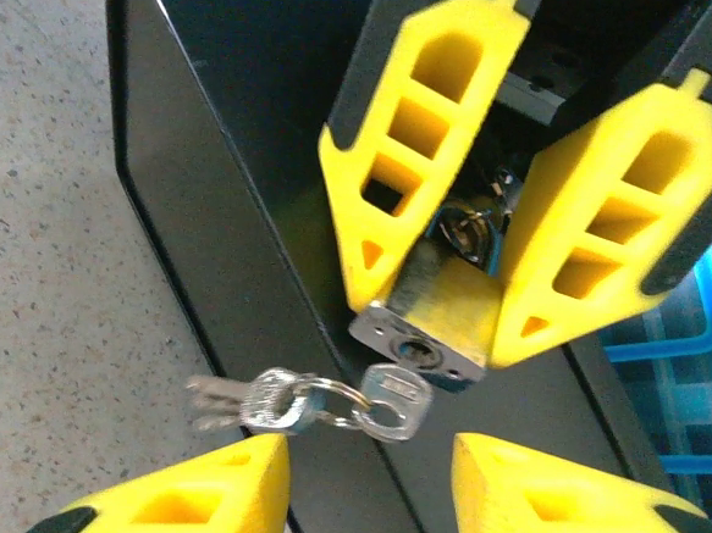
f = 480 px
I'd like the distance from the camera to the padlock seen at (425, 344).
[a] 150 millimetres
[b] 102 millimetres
b
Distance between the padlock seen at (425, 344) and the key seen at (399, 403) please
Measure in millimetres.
15 millimetres
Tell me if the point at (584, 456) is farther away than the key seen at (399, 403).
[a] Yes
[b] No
a
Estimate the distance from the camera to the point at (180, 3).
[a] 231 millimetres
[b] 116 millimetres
b
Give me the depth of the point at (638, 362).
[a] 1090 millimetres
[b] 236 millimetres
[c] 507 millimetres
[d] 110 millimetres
c
